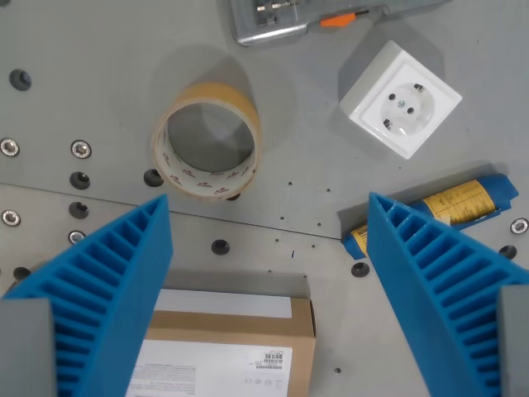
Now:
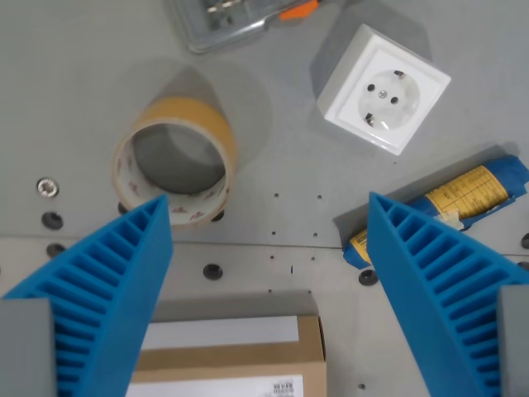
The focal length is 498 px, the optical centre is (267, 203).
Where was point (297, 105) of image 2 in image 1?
[321, 104]
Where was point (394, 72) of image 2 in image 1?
[414, 85]
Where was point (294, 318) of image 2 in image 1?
[288, 298]
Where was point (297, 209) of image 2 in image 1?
[306, 199]
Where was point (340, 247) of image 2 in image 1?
[339, 239]
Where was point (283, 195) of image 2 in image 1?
[296, 184]
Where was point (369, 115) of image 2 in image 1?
[387, 121]
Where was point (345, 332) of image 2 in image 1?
[331, 317]
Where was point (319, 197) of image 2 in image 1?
[328, 190]
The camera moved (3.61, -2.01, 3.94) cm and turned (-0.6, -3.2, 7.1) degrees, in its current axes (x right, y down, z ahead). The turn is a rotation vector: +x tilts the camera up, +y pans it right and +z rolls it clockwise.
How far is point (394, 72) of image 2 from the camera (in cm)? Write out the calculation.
Match in image 1: (414, 85)
Lens distortion: small
Without the rotation = (414, 85) rotated by (0.6, 3.2, -7.1) degrees = (429, 58)
Disparity in x = 429 - 394 = 35 px
Pixels from centre = 429 - 267 = 162 px
Depth = (focal length · move right - pixels from centre · move ahead) / disparity = (498 · 3.61 - 162 · 3.94) / 35 = (1797.78 - 638.28) / 35 = 1159.5 / 35 = 33.1 cm
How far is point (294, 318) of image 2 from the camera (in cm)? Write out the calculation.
Match in image 1: (288, 298)
Lens distortion: small
Without the rotation = (288, 298) rotated by (0.6, 3.2, -7.1) degrees = (327, 288)
Disparity in x = 327 - 294 = 33 px
Pixels from centre = 327 - 267 = 60 px
Depth = (focal length · move right - pixels from centre · move ahead) / disparity = (498 · 3.61 - 60 · 3.94) / 33 = (1797.78 - 236.4) / 33 = 1561.38 / 33 = 47.3 cm
